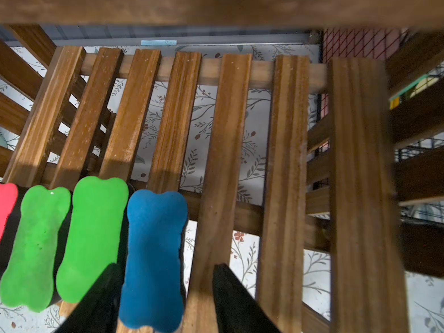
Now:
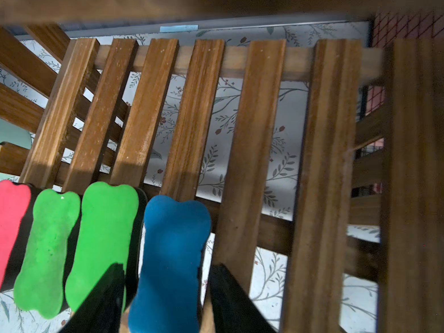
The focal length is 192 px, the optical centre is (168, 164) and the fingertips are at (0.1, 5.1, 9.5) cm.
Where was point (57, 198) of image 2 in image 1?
[46, 193]
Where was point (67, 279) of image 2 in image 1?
[58, 271]
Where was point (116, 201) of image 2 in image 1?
[107, 193]
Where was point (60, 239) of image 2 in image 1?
[50, 232]
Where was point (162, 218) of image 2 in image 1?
[145, 208]
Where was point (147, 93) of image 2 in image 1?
[133, 96]
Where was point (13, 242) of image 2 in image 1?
out of view
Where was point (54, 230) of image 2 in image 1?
[44, 225]
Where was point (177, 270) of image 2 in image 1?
[160, 252]
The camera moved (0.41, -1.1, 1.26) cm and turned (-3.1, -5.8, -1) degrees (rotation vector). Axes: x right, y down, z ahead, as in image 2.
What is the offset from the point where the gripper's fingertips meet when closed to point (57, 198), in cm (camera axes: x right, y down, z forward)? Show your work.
Match in image 1: (46, 193)
Lens distortion: small
With the camera's turn undone = (46, 193) rotated by (3.1, 5.8, 1) degrees = (72, 179)
Parallax in y = 179 - 198 = -19 px
Pixels from centre = 179 - 164 = 15 px
Depth = (focal length · move down - pixels from centre · move ahead) / parallax = (192 · (-1.1) - 15 · 1.26) / (-19) = (-211.2 - 18.9) / (-19) = -230.1 / (-19) = 12.1 cm
Right of the camera = (x - centre x) · depth / focal length = (57 - 168) · 12.1 / 192 = -7.0 cm
Down from the camera = (y - centre y) · depth / focal length = (198 - 164) · 12.1 / 192 = 2.1 cm
From the fingertips = (right, down, depth) - fingertips = (-7.0, 2.1, 12.1) - (0.1, 5.1, 9.5) = (-7.1, -3.0, 2.6) cm
Between the fingers? no
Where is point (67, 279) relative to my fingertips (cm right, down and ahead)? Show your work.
Match in image 1: (58, 271)
Lens distortion: small
With the camera's turn undone = (58, 271) rotated by (3.1, 5.8, 1) degrees = (83, 251)
Parallax in y = 251 - 279 = -28 px
Pixels from centre = 251 - 164 = 87 px
Depth = (focal length · move down - pixels from centre · move ahead) / parallax = (192 · (-1.1) - 87 · 1.26) / (-28) = (-211.2 - 109.62) / (-28) = -320.82 / (-28) = 11.5 cm
Right of the camera ≈ -6.0 cm
Down from the camera ≈ 6.5 cm
From the fingertips = (right, down, depth) - fingertips = (-6.0, 6.5, 11.5) - (0.1, 5.1, 9.5) = (-6.1, 1.4, 2.0) cm
Between the fingers? no
